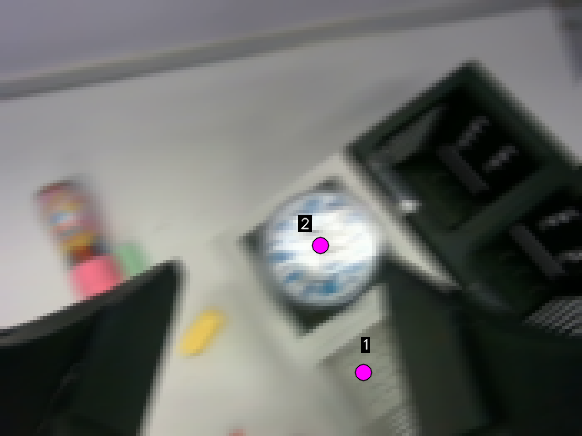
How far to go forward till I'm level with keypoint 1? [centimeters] 1.6
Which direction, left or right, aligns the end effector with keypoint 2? right
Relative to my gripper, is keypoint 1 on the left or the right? right
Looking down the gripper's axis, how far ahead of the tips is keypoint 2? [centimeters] 3.1
